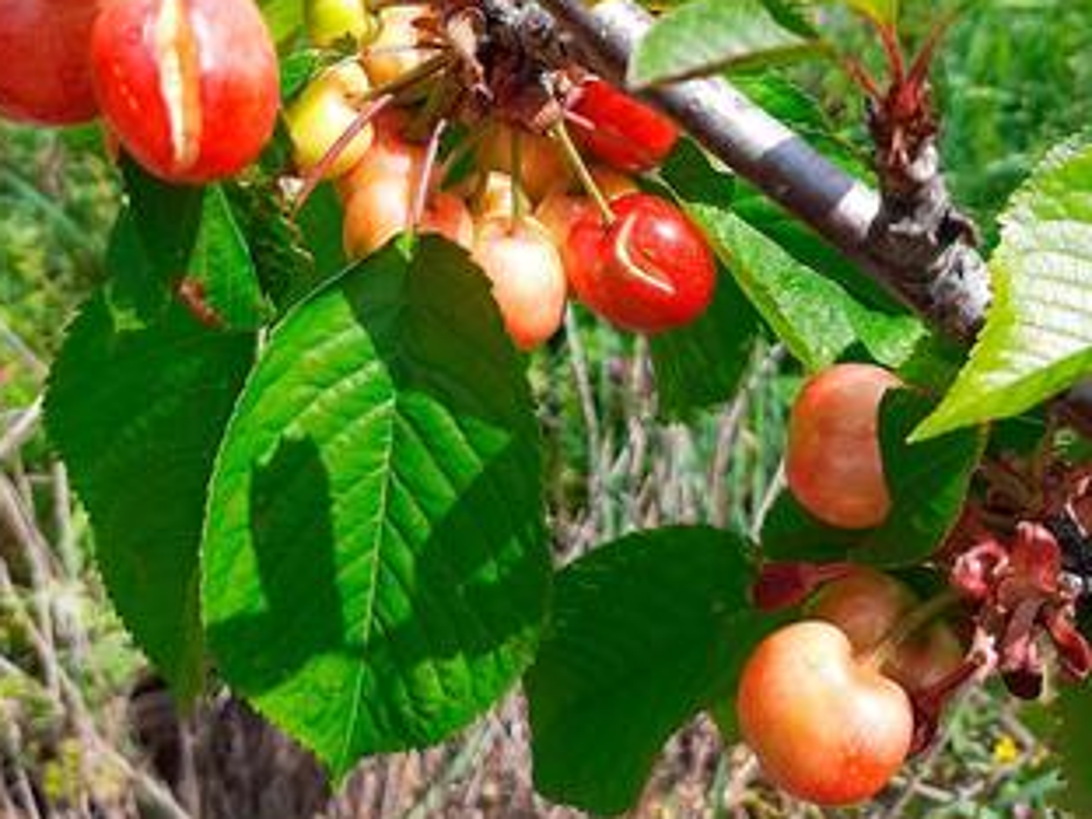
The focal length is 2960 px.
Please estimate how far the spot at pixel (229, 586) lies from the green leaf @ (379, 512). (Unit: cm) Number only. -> 1.9
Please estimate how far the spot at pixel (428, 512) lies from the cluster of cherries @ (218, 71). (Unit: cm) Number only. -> 8.2
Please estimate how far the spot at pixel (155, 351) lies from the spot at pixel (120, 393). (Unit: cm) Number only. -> 0.7
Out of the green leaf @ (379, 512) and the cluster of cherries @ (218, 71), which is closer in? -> cluster of cherries
